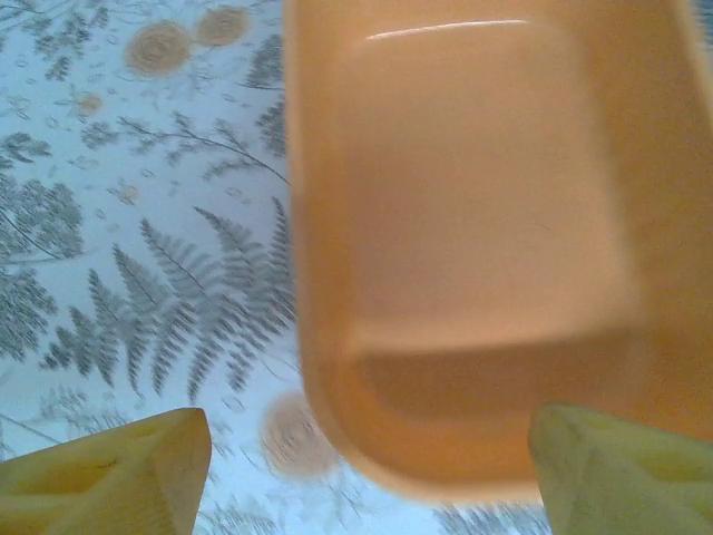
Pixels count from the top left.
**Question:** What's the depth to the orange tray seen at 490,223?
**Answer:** 21.7 centimetres.

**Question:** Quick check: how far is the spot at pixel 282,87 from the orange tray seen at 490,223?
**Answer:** 14.0 centimetres.

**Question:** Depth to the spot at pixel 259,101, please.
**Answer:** 24.6 centimetres.

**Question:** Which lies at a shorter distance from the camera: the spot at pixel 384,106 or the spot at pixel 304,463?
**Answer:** The spot at pixel 304,463.

